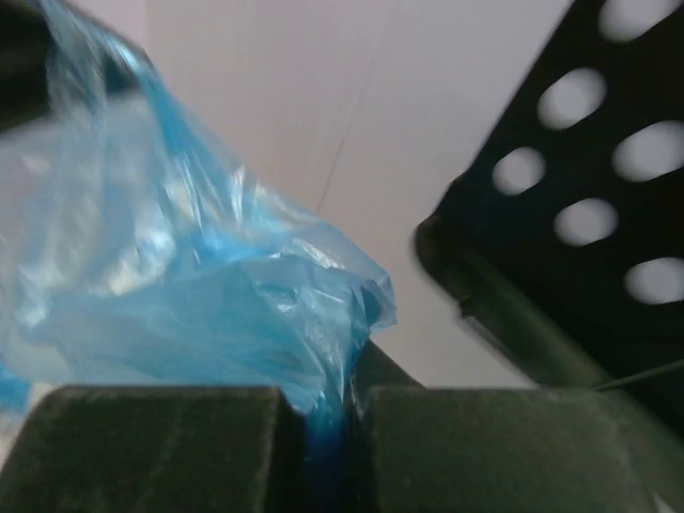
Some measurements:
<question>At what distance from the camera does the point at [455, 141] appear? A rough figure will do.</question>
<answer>The estimated depth of the point at [455, 141] from the camera is 18 inches.</answer>
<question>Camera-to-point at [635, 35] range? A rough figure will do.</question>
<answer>In this image, the depth of the point at [635, 35] is roughly 7 inches.</answer>
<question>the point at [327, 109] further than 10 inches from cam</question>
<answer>yes</answer>
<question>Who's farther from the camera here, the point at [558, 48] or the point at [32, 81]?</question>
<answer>Of the pair the point at [558, 48] and the point at [32, 81], the one farther out is the point at [558, 48].</answer>
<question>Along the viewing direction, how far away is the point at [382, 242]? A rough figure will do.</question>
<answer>The depth at the point at [382, 242] is 23 inches.</answer>
